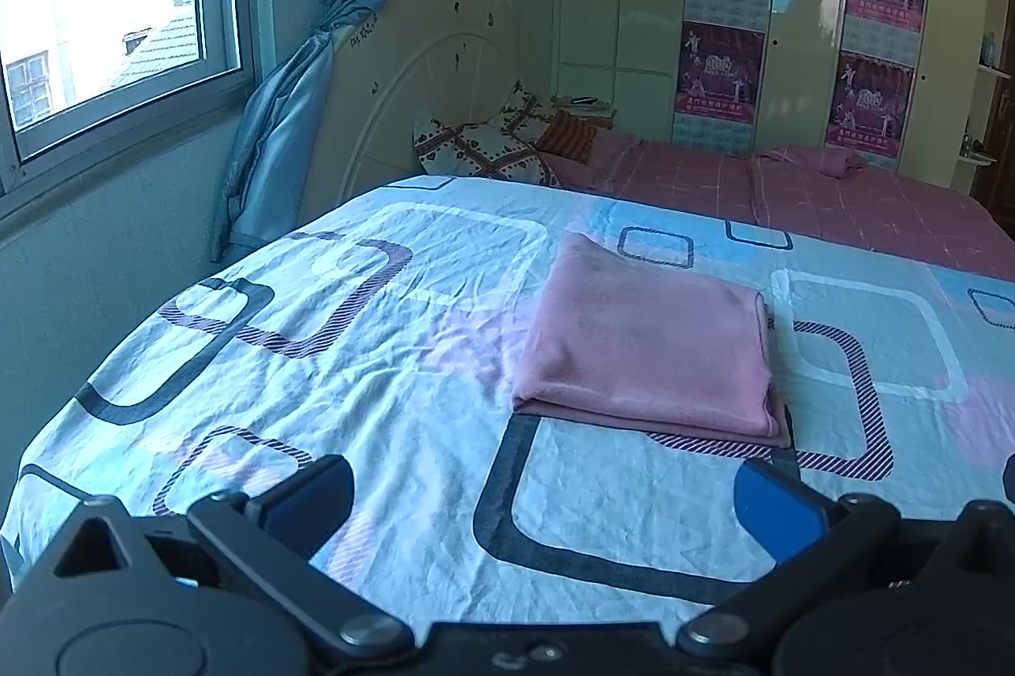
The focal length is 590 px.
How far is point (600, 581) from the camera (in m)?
0.376
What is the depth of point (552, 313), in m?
0.574
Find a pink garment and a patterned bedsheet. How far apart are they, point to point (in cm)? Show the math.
Pink garment: pixel (628, 344), depth ≈ 54.9 cm
Patterned bedsheet: pixel (370, 337), depth ≈ 58.5 cm
Offset in the image plane ≈ 25.8 cm
Depth offset = 58.5 - 54.9 = 3.6 cm
Straight-line distance = √(offset in the image plane² + depth offset²) = √(25.8² + 3.6²) = 26.0 cm
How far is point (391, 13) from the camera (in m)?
1.201
